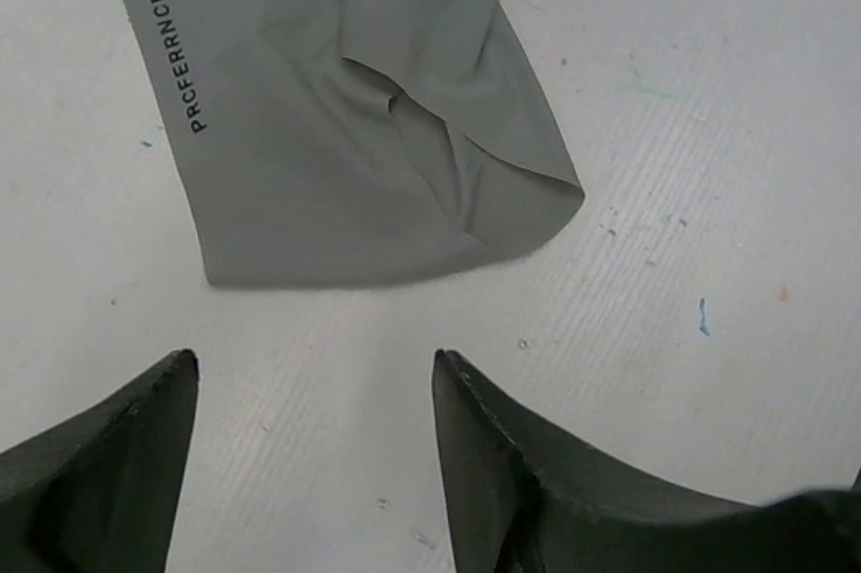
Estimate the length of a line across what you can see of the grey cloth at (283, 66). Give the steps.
Actual size: about 17.3 cm
Edges: (157, 96), (504, 14)
Size in the image = sqrt((504 - 157)^2 + (96 - 14)^2) = 357 px
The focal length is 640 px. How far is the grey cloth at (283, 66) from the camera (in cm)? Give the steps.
Depth = focal length * actual size / size in the image = 640 * 17.3 / 357 = 31.0 cm
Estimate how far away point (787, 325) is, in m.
0.277
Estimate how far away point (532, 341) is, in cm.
28.3
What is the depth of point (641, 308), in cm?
28.2
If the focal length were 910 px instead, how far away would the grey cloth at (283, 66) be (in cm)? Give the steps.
Depth = focal length * actual size / size in the image = 910 * 17.3 / 357 = 44.1 cm
